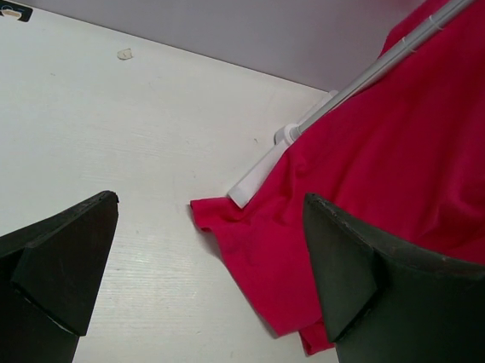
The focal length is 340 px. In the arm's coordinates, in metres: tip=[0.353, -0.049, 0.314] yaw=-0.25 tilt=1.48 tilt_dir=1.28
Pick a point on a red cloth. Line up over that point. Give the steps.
Red cloth: at (406, 156)
Where the gripper would land: (114, 308)
Offset right in the picture ≈ 0.270 m
Offset up in the picture ≈ 0.146 m
Picture right, in the arm's axes = (cos(yaw), sin(yaw)) = (cos(-0.25), sin(-0.25)) = (0.969, -0.247)
Picture up, in the arm's axes = (-sin(yaw), cos(yaw)) = (0.247, 0.969)
Move = offset right × picture right + offset up × picture up = 0.270 × (0.969, -0.247) + 0.146 × (0.247, 0.969) = (0.298, 0.075) m
Goal = tip + move = (0.353, -0.049) + (0.298, 0.075) = (0.651, 0.026) m
Length of the move = √(0.298² + 0.075²) = 0.307 m
Lined up before the move (within 0.02 m)? 0.307 ≥ 0.02, so no
